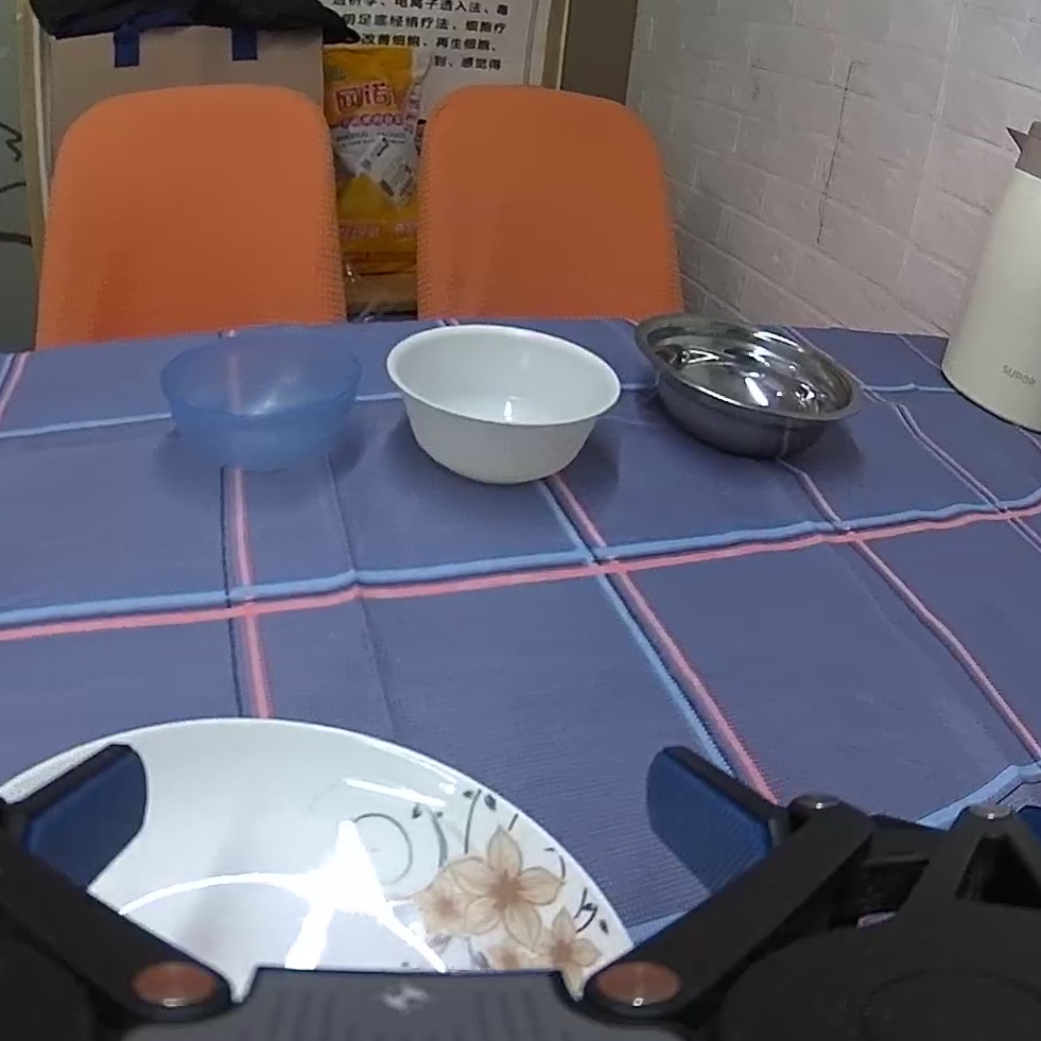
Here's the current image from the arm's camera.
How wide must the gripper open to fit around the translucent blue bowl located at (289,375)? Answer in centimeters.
About 8.7 cm across.
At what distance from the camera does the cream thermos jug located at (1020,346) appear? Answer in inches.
Roughly 19.5 in.
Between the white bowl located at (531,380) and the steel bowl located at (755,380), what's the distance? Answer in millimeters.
Around 161 mm.
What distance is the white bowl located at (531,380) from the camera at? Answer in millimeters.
About 430 mm from the camera.
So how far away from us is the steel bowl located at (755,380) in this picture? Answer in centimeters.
The depth is 46.9 cm.
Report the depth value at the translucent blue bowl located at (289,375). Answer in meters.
The camera is 0.425 m from the translucent blue bowl located at (289,375).
